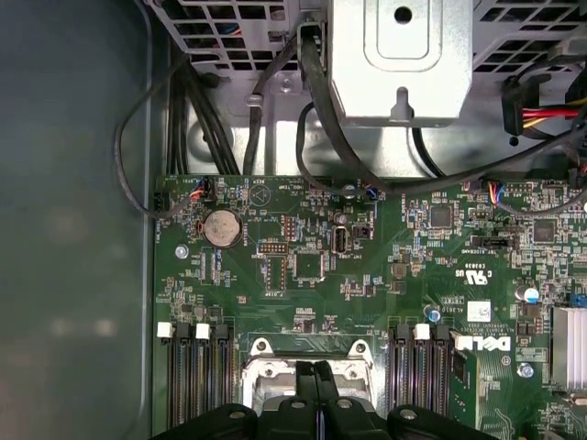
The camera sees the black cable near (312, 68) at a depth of thirteen centimetres.
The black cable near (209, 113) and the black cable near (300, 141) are six centimetres apart.
